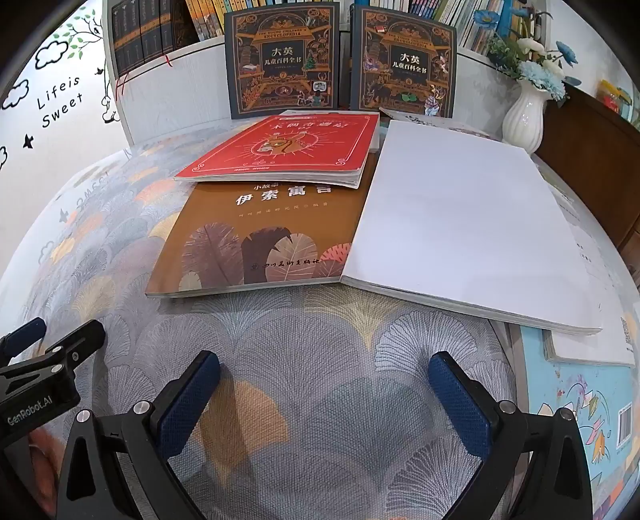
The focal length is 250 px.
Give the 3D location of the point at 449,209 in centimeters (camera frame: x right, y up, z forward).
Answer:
(8.7, 5.0, 14.7)

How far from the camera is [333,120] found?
0.892 feet

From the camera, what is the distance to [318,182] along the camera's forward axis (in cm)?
17.0

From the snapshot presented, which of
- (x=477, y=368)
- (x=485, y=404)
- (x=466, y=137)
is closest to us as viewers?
(x=485, y=404)

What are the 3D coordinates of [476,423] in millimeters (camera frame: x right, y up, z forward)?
(52, -47, 61)

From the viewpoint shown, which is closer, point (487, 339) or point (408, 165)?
point (487, 339)

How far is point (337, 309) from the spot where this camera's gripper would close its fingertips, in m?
0.025

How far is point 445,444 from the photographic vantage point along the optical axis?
0.091m

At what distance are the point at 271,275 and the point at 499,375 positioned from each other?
142 mm

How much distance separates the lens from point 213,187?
18.6 cm

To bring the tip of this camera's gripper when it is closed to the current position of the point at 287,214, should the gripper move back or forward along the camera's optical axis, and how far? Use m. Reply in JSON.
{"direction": "forward", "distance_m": 0.027}

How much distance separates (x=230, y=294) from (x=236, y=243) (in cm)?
3.2

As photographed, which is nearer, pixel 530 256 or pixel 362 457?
pixel 362 457

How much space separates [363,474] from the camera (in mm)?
86

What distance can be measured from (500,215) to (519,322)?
8.1 centimetres

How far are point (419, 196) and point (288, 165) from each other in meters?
0.101

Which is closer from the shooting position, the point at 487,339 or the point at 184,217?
the point at 487,339

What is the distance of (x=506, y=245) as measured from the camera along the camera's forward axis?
0.416 feet

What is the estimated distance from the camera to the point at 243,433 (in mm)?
97

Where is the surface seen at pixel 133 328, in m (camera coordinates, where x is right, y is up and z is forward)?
(-0.127, -0.030, 0.128)

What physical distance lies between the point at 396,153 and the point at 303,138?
0.097 meters

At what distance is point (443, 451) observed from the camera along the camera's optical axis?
89mm

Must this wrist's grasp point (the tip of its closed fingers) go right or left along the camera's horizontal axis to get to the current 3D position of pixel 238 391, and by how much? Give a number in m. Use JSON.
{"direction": "left", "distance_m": 0.043}

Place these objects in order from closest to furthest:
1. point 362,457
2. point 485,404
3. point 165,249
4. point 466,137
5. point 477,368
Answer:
point 485,404 < point 362,457 < point 477,368 < point 165,249 < point 466,137

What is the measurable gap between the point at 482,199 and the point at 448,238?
0.059 m

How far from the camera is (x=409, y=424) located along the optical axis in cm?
9.9

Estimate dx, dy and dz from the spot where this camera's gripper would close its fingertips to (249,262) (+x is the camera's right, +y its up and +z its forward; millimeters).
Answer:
(-42, 48, 5)
